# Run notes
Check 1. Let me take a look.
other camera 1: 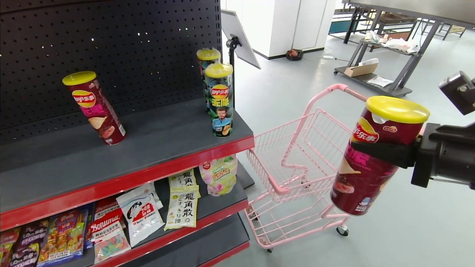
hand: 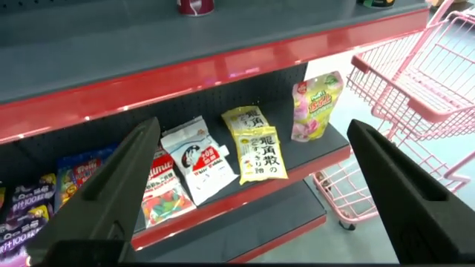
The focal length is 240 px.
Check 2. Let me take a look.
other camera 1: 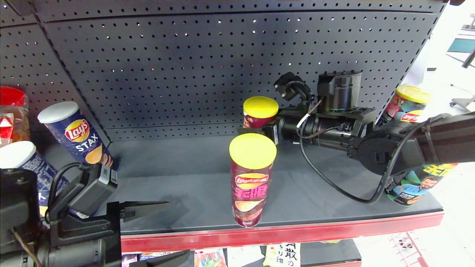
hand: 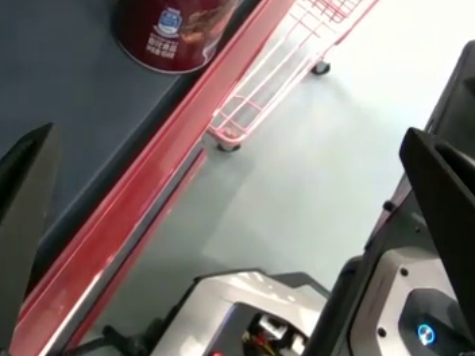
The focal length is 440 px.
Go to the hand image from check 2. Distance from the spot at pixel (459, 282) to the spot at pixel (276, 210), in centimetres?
Approx. 126.7 cm
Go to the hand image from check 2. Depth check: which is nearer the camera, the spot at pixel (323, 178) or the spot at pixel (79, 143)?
The spot at pixel (79, 143)
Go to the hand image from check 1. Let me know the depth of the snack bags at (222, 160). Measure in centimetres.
Approx. 66.8 cm
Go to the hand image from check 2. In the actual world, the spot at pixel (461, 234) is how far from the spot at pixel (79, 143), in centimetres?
Approx. 17.8 cm
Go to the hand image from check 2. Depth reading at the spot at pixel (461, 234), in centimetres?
Approx. 10.6 cm
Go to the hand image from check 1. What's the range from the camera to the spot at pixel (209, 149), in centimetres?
Approx. 67.7 cm
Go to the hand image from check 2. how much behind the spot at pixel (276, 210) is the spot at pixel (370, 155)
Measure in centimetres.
Approx. 24.8 cm
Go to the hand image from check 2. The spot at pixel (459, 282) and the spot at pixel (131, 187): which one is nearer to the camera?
The spot at pixel (459, 282)
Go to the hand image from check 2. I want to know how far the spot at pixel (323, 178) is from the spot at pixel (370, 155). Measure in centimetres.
Approx. 24.2 cm
